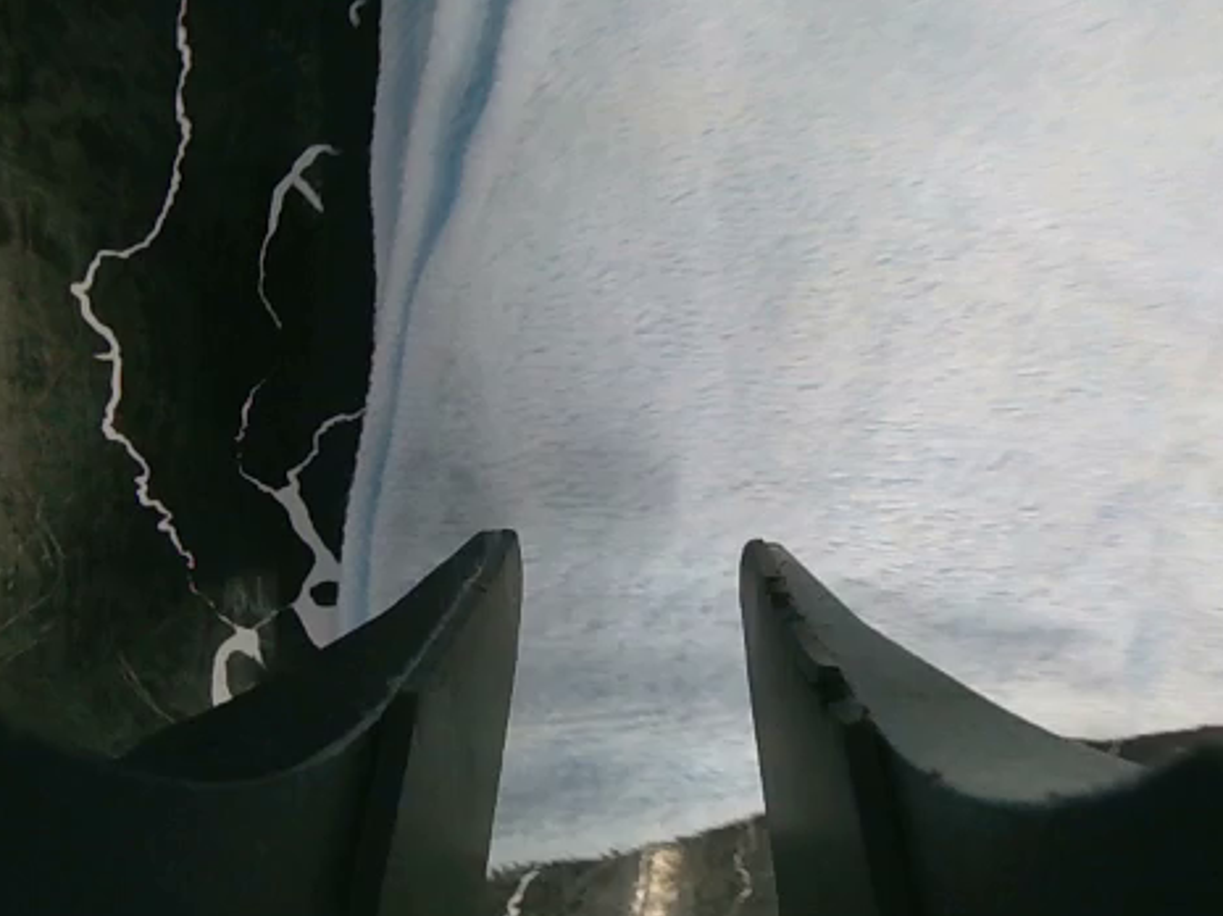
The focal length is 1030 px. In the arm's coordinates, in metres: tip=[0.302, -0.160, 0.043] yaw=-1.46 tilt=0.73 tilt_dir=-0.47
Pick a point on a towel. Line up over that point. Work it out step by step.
Towel: at (945, 198)
Spot straight below the gripper: (563, 517)
Gap right in the picture ~ 0.076 m
Gap up in the picture ~ 0.052 m
Picture right, in the arm's axes = (cos(yaw), sin(yaw)) = (cos(-1.46), sin(-1.46)) = (0.111, -0.994)
Picture up, in the arm's axes = (-sin(yaw), cos(yaw)) = (0.994, 0.111)
Move = gap right * picture right + gap up * picture up = 0.076 * (0.111, -0.994) + 0.052 * (0.994, 0.111) = (0.060, -0.070) m
Target = tip + move = (0.302, -0.160) + (0.060, -0.070) = (0.362, -0.230) m
Length of the move = sqrt(0.060**2 + (-0.070)**2) = 0.092 m
Already lined up (within 0.02 m)? 0.092 >= 0.02, so no
